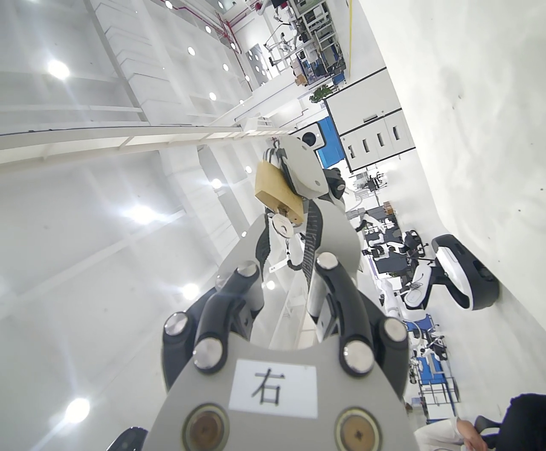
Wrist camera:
In this image, the depth of pixel 191,67 is roughly eighteen feet.
As the crow flies, pixel 249,29 to pixel 361,113 is twenty-four feet.
Along the camera's viewing axis, pixel 188,75 is eighteen feet out.
Pixel 324,10 lies at roughly fourteen feet from the camera.
In this image, the depth of pixel 330,56 is roughly eighteen feet.
